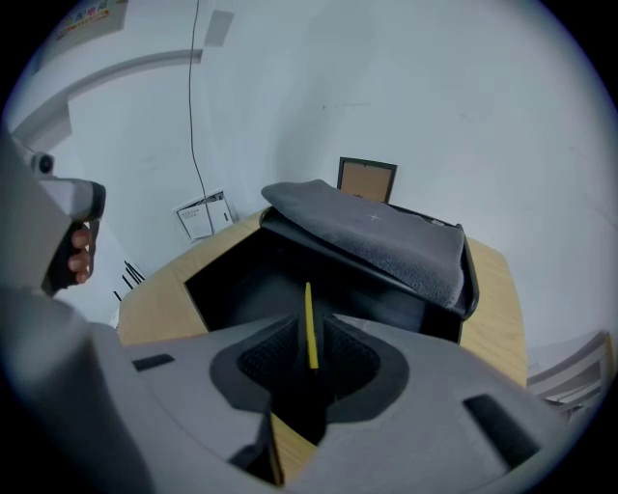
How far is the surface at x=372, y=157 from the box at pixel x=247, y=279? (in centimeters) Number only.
35.6
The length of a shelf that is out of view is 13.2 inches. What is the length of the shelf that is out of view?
The shelf that is out of view is 13.2 inches long.
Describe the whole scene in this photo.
A wide fisheye view looks past a grey and black gripper towards a light wooden table against a pale wall. On the table are a black container with a grey cloth and a dark-framed panel behind it. A hand holding a device is visible at the left, and a thin cable hangs down the wall.
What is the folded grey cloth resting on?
The folded grey cloth is resting on a black tray-like container.
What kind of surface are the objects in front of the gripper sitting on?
They are sitting on a light wood-coloured tabletop.
